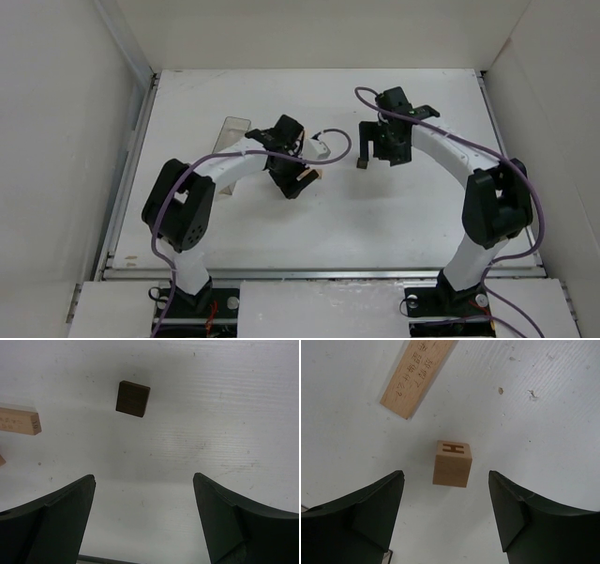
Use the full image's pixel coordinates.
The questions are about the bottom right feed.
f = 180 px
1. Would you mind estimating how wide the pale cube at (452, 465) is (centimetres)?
3.0cm
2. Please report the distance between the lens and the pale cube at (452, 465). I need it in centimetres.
14.9cm
